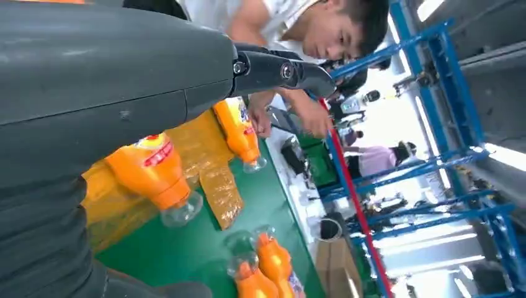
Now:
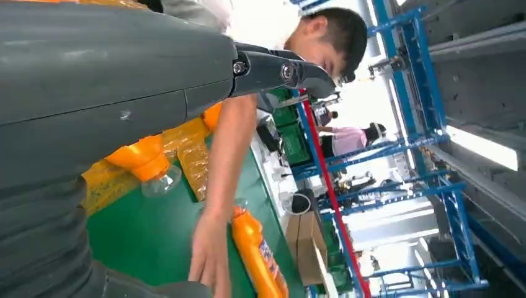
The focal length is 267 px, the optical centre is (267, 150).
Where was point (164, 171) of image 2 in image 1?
[185, 198]
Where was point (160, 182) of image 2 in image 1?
[181, 210]
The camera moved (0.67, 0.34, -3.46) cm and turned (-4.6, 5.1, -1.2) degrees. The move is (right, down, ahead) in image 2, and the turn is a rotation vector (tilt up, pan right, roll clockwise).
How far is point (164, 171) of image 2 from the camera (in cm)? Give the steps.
Same point in image 1: (185, 198)
Lens distortion: small
Corrected for the turn = (185, 198) rotated by (4.6, -5.1, 1.2) degrees = (158, 175)
Parallax in x = 158 − 164 = -6 px, too small to triangulate
Estimated depth ≈ 39.9 cm
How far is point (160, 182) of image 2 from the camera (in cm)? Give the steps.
Same point in image 1: (181, 210)
Lens distortion: small
Corrected for the turn = (181, 210) rotated by (4.6, -5.1, 1.2) degrees = (154, 187)
Parallax in x = 154 − 160 = -6 px, too small to triangulate
Estimated depth ≈ 39.5 cm
